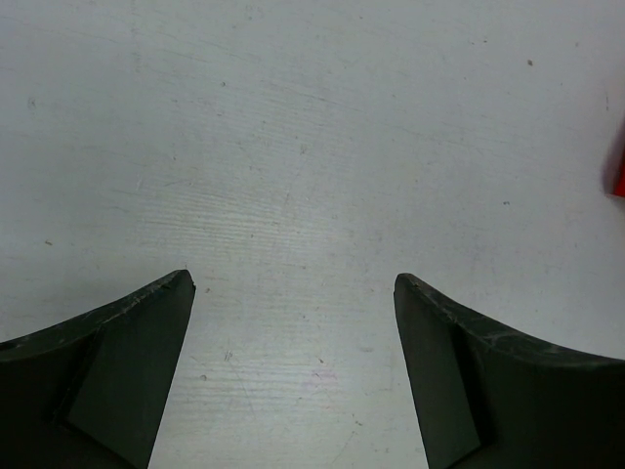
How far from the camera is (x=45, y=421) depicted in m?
0.070

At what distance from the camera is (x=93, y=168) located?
0.749 feet

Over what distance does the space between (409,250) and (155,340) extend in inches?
8.89

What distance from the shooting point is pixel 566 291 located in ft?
1.187

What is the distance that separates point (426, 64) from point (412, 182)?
102 mm

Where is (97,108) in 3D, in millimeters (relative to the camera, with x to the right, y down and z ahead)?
(-126, -79, 231)

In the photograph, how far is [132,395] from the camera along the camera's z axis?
0.337ft

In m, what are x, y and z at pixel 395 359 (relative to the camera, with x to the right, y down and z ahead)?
(0.070, 0.092, 0.293)

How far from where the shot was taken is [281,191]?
0.268m

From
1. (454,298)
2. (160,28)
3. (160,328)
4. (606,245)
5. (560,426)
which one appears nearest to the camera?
(560,426)

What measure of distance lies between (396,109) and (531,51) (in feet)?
0.566

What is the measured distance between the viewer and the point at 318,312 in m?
0.273

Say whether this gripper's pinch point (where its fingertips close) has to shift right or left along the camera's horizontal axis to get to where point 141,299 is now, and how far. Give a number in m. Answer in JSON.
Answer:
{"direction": "left", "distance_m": 0.042}

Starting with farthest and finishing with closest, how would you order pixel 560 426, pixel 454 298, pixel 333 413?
1. pixel 454 298
2. pixel 333 413
3. pixel 560 426

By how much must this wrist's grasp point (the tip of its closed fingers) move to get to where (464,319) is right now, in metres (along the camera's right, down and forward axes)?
(0.045, 0.004, -0.054)

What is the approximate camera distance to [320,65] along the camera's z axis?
0.284 m

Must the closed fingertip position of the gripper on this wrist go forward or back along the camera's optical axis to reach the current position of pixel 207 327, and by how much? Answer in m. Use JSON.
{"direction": "forward", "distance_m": 0.097}

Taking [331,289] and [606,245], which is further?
[606,245]

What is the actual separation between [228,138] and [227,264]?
0.084m

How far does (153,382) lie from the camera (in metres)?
0.117

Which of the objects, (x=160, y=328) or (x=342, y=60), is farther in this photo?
(x=342, y=60)

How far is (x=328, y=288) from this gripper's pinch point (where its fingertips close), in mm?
131

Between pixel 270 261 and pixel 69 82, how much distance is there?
163mm

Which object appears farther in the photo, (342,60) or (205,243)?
(342,60)

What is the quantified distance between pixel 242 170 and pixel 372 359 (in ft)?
0.547

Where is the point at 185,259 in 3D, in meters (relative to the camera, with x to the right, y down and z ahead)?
(-0.076, 0.013, 0.244)

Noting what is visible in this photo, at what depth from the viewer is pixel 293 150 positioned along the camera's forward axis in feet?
0.895
